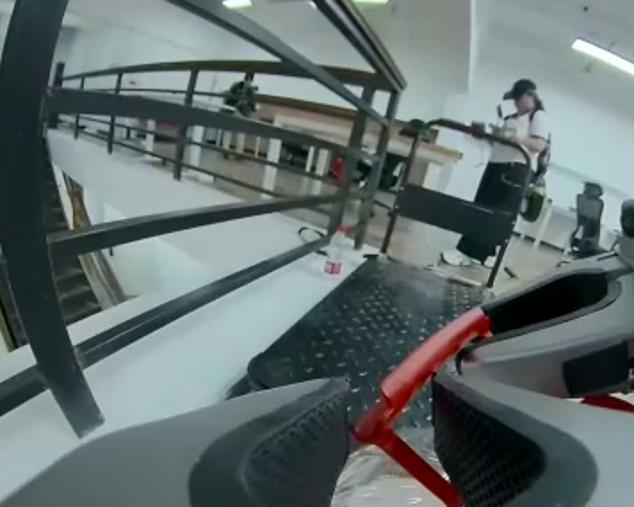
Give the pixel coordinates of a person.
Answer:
[513, 153]

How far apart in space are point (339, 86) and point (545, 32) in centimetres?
452.0

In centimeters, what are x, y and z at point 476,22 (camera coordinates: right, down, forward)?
(152.8, -252.4, 198.4)

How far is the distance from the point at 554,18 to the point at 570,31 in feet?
1.111

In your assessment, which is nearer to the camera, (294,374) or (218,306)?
(294,374)

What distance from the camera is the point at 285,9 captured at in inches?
188.33

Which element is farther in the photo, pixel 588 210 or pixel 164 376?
pixel 588 210

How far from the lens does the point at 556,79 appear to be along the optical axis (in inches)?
112.53

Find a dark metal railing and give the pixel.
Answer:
(50, 146)

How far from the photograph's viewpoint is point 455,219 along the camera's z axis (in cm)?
98.9

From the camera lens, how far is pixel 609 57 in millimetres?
1571

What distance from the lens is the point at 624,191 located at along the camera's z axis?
2.721m

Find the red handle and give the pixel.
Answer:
(424, 360)

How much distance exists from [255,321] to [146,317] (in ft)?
1.022

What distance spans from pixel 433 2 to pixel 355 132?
4.056 meters

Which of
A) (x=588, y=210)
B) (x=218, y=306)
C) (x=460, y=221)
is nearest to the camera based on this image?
(x=218, y=306)

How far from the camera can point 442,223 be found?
1014 millimetres

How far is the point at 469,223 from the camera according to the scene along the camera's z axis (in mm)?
966

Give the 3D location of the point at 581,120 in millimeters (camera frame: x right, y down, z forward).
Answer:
(4293, -2337, 2838)

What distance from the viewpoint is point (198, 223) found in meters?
0.509
